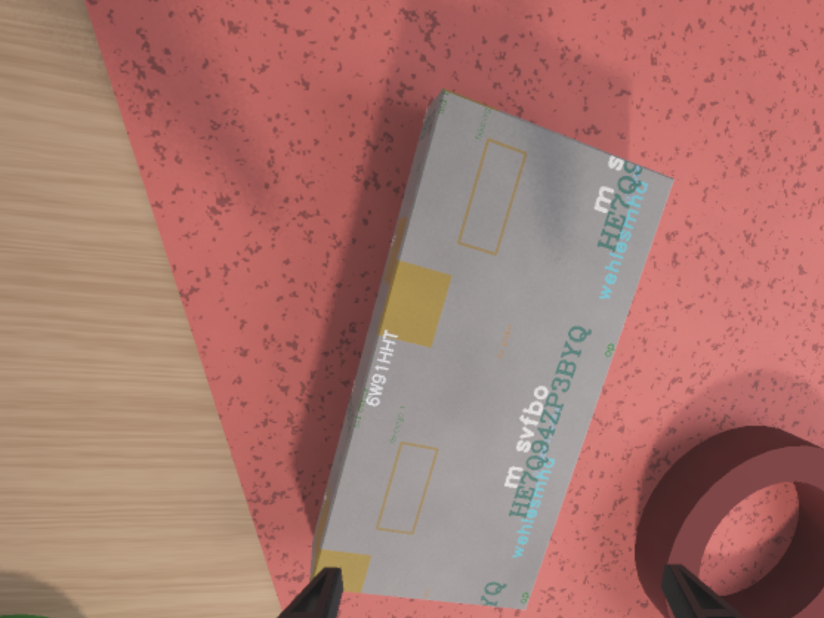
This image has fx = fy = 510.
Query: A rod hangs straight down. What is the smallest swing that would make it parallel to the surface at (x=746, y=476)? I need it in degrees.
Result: approx. 90°
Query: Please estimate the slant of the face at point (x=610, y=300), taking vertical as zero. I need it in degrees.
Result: approx. 90°
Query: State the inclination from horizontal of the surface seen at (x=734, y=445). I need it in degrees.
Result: approx. 90°
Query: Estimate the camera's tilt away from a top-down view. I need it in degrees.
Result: approx. 12°
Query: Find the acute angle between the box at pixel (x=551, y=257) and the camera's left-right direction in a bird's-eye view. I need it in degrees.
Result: approx. 74°
